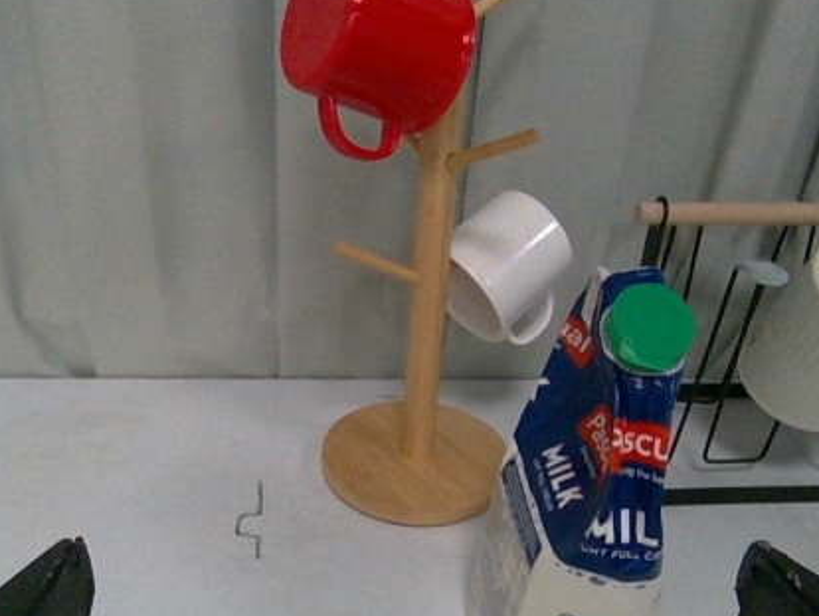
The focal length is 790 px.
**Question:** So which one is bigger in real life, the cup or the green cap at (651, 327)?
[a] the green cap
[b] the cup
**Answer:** [b]

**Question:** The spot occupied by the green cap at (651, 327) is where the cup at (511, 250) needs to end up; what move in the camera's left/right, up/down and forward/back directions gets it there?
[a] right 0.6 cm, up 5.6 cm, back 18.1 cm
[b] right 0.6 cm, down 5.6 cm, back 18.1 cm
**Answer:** [b]

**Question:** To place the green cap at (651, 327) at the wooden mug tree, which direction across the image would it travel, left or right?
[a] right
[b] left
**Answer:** [b]

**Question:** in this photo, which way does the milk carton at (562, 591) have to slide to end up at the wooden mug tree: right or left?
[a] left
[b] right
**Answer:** [a]

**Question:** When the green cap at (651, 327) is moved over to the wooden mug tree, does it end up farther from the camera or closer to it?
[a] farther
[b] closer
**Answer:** [a]

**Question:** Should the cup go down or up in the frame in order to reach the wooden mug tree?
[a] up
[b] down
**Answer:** [b]

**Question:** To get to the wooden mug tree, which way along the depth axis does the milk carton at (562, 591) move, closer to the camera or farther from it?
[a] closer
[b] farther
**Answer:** [b]

